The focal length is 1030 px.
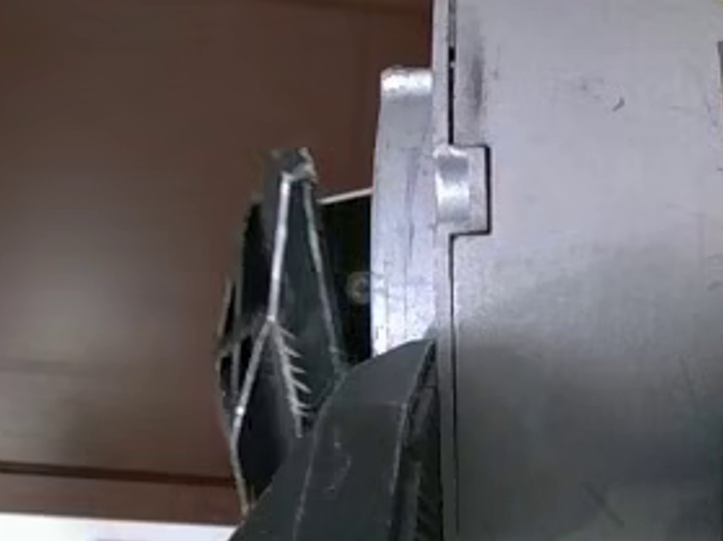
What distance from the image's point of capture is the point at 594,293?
3.53 inches

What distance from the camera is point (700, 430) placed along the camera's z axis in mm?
89

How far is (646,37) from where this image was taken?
0.10 metres

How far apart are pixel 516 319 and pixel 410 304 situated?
0.060 ft

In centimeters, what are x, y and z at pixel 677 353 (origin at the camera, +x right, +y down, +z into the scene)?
(2.8, 0.7, 8.8)

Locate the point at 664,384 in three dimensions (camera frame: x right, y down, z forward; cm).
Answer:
(2.7, 1.0, 8.9)

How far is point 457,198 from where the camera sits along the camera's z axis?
9.2 centimetres

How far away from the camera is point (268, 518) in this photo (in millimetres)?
72

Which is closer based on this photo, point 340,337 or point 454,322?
point 454,322

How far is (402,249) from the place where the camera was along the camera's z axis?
0.353 feet

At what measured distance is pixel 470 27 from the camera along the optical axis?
4.00 inches

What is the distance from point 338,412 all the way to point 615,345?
0.03 m

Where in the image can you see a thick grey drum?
[576, 296]

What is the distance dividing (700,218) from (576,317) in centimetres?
1.5

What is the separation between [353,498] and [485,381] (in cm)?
2.3

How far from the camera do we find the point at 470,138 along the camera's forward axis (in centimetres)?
9.5

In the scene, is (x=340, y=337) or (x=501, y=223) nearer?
(x=501, y=223)
